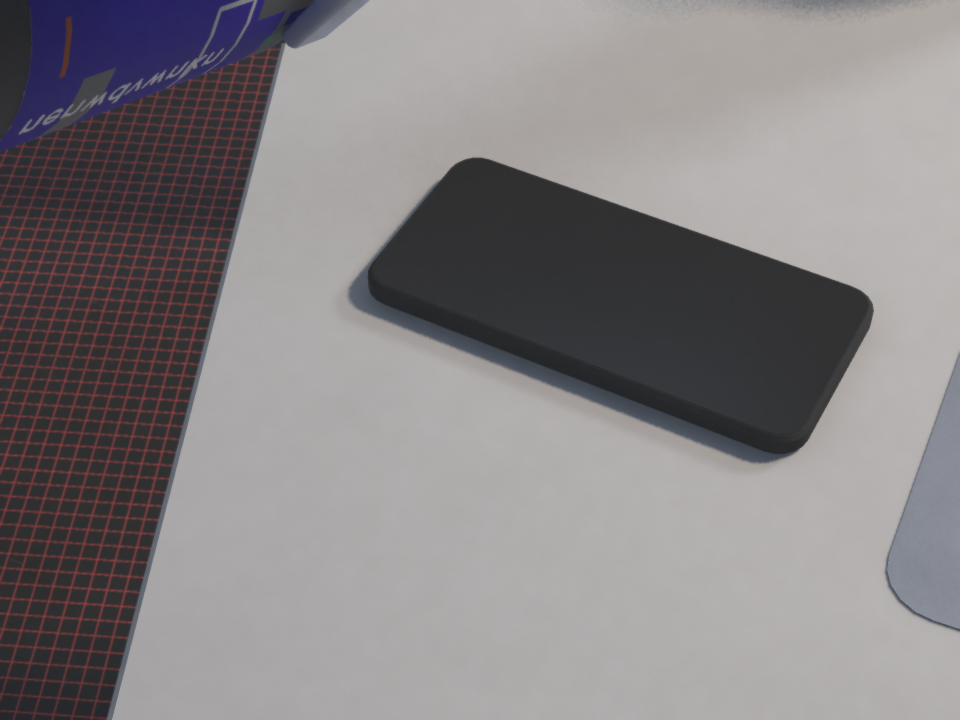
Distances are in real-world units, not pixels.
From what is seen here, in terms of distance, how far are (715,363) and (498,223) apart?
9.3 cm

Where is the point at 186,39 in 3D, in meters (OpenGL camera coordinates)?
(-0.049, 0.054, -0.312)

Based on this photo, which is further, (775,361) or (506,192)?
(506,192)

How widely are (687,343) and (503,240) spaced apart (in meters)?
0.074

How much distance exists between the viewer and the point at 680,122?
67.0 centimetres

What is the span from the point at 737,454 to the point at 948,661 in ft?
0.297

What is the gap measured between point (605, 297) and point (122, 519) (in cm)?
78.0

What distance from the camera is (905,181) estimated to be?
0.648m

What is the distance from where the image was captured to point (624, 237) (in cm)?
61.7

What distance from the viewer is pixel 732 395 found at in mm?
569

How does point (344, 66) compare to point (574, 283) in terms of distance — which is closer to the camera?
point (574, 283)

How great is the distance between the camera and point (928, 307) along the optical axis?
1.987ft

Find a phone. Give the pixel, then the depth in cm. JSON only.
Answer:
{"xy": [626, 302], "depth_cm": 59.6}

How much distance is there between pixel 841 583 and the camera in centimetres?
53.1

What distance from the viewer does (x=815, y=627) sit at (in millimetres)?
521

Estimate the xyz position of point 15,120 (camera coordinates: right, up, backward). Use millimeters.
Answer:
(-71, 37, -286)

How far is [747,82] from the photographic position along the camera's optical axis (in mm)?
685

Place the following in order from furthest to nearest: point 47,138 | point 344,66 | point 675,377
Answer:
point 47,138 > point 344,66 > point 675,377
